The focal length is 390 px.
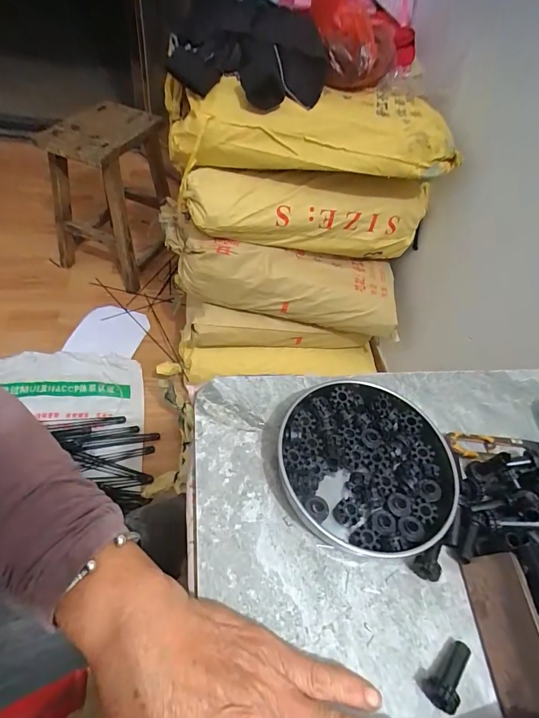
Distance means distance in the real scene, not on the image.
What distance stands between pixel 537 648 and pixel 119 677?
245mm

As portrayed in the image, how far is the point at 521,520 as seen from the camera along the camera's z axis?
29.3 centimetres

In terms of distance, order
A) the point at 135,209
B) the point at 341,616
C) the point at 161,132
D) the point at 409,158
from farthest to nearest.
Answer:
the point at 135,209 → the point at 161,132 → the point at 409,158 → the point at 341,616

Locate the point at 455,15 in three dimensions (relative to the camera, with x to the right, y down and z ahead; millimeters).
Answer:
(462, -854, 962)

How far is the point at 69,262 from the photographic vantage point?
1.659 meters

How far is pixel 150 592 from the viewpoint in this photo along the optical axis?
21.7 centimetres

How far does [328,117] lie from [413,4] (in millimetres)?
570

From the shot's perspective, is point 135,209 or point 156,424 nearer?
point 156,424

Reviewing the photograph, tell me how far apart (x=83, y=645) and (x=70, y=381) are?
4.000ft

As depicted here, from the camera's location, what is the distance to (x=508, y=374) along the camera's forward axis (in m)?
0.426

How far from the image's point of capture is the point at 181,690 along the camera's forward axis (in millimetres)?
191

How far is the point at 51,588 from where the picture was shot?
212 mm

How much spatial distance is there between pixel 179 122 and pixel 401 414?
2.727 feet

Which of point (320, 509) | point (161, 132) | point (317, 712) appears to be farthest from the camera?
point (161, 132)

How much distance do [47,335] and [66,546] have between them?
57.07 inches

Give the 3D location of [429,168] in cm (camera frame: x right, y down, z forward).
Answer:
(36.1, -43.0, 87.4)

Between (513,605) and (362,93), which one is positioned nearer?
(513,605)

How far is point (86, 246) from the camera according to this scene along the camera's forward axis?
70.51 inches

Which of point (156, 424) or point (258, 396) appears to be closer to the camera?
point (258, 396)

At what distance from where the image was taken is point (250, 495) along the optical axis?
0.964ft

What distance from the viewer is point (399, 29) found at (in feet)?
3.576

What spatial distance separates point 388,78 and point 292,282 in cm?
51.8

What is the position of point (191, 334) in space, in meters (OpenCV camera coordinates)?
(-0.220, -0.069, 1.087)
